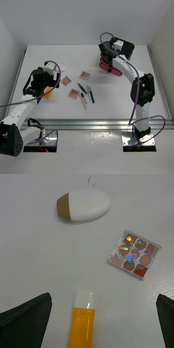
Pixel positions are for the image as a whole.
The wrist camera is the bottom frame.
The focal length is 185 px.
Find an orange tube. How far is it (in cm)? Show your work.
Pixel: (80, 330)
Endpoints: (70, 326), (93, 329)
Apparent size = √((93 - 70)² + (329 - 326)²) = 23 px
True size ≈ 3.6 cm
Distance from the camera = focal length · true size / apparent size = 185 · 3.6 / 23 = 29.0 cm
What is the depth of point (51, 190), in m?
0.370
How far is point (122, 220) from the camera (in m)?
0.340
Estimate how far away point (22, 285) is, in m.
0.331
